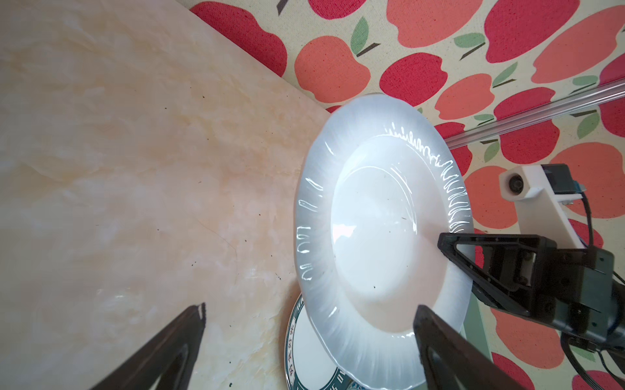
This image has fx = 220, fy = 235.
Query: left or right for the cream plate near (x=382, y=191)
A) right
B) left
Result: A)
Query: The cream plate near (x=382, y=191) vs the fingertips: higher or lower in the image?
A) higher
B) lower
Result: A)
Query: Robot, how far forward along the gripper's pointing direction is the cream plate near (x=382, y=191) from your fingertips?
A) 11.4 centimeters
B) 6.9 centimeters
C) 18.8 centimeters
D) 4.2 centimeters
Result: A)
